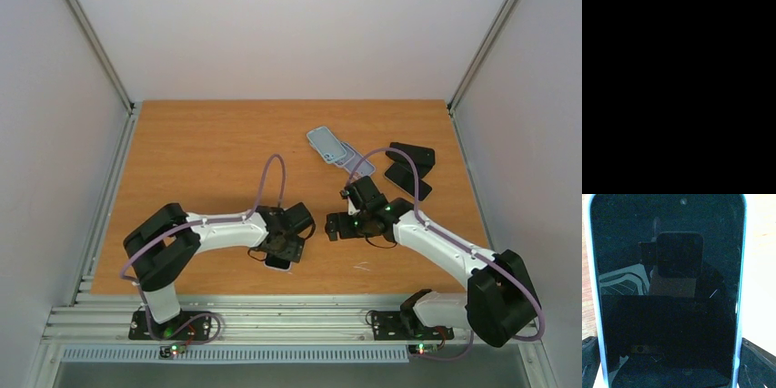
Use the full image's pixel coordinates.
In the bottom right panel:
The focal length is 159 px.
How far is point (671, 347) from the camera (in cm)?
8.6
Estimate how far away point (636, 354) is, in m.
0.087
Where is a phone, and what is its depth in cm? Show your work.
Pixel: (668, 295)
Endpoints: (592, 290), (740, 290)
Size in pixels = 740 − 592 = 148 px
Actual size ≈ 7.5 cm
Depth = focal length × actual size ÷ size in pixels = 159 × 7.5 ÷ 148 = 8.1 cm
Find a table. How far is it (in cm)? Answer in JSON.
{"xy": [769, 254], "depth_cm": 8.4}
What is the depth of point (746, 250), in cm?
7.7
